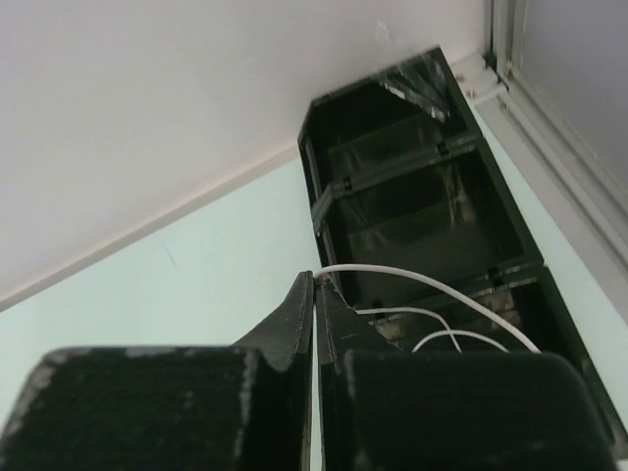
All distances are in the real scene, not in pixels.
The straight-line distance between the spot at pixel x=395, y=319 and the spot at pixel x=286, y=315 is 0.213 m.
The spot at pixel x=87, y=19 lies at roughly 0.324 m from the camera.
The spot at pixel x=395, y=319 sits 0.297 m from the camera.
